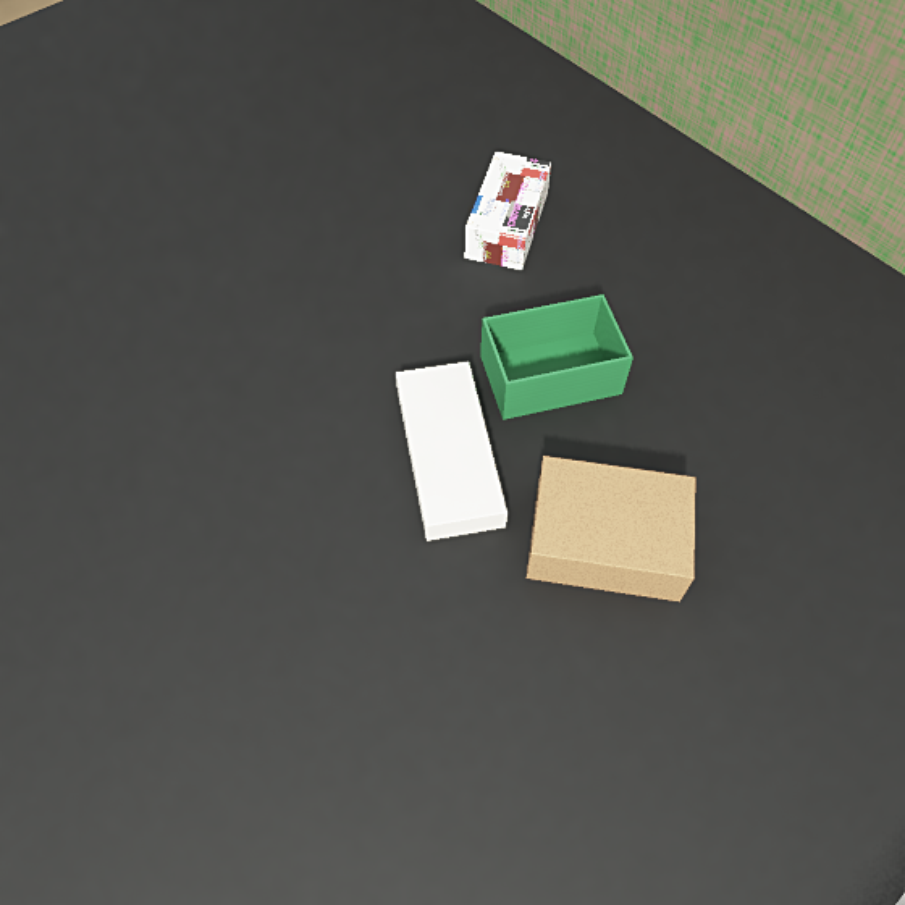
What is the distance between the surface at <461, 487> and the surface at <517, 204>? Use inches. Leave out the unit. 10.4
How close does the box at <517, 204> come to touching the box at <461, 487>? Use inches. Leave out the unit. 4.7
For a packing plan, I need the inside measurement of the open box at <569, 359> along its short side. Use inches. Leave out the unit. 2.3
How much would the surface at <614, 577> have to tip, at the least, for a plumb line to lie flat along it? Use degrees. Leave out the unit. 0
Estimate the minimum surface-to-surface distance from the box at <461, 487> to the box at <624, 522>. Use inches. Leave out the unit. 0.7
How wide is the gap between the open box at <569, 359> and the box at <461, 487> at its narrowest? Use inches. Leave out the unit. 0.6
